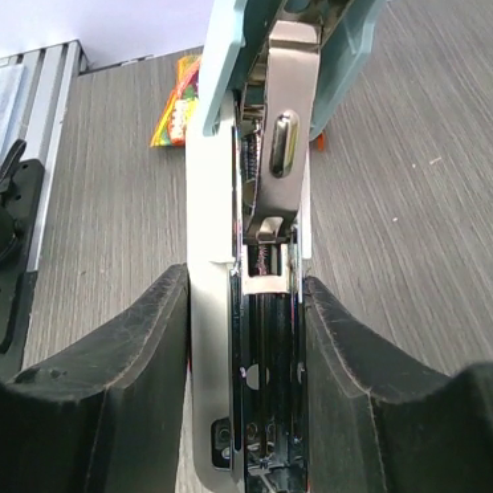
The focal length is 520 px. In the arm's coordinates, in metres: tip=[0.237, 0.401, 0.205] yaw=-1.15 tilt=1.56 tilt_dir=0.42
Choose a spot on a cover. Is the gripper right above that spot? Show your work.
Cover: pixel (252, 24)
Spot straight below the gripper: (244, 284)
Error right in the picture ≈ 0.014 m
Error up in the picture ≈ 0.021 m
Picture right, in the arm's axes = (cos(yaw), sin(yaw)) = (cos(-1.15), sin(-1.15)) = (0.408, -0.913)
Picture up, in the arm's axes = (-sin(yaw), cos(yaw)) = (0.913, 0.408)
Move = error right · picture right + error up · picture up = 0.014 · (0.408, -0.913) + 0.021 · (0.913, 0.408) = (0.025, -0.004) m
Goal = tip + move = (0.237, 0.401) + (0.025, -0.004) = (0.262, 0.397) m
Length of the move = √(0.025² + (-0.004)²) = 0.025 m
Lined up (within 0.02 m)? 0.025 ≥ 0.02, so no
